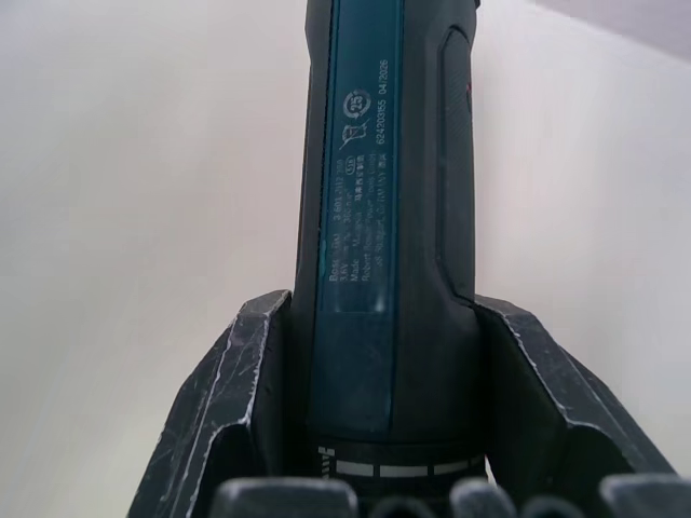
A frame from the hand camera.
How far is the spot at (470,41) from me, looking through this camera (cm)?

8.9 cm

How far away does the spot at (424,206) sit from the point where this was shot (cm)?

7.3 cm

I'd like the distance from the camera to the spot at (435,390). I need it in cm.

6.9 cm

